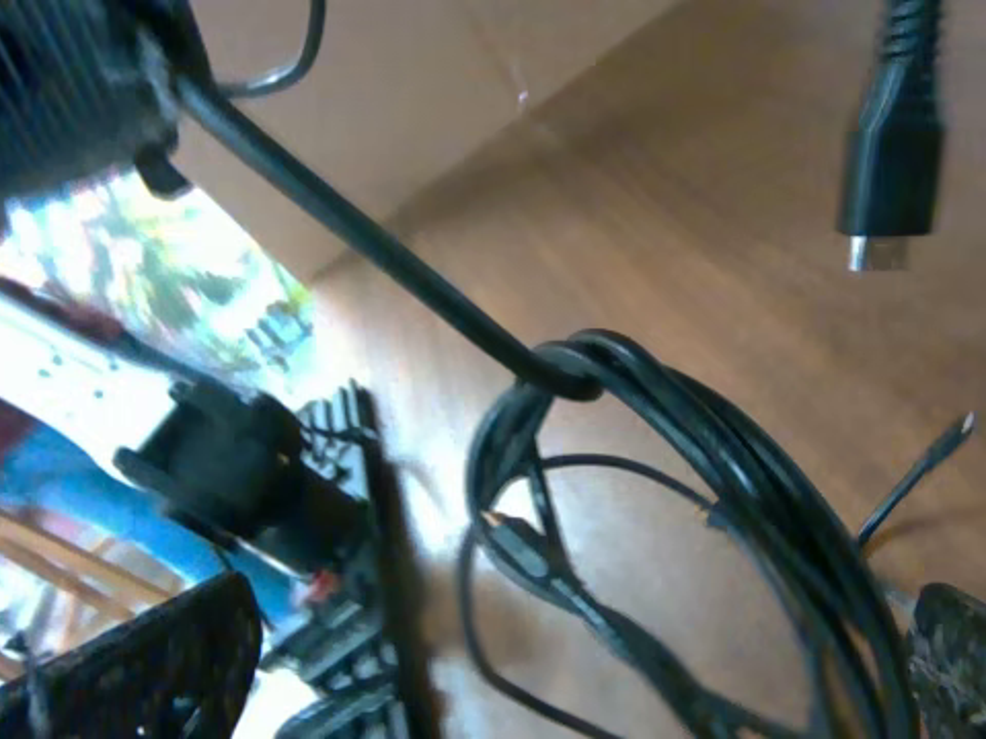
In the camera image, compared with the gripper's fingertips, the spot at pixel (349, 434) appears higher.
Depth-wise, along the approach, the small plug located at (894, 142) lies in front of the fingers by 1.4 in.
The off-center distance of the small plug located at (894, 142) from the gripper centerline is 1.8 in to the right.
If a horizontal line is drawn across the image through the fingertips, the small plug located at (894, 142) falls above it.
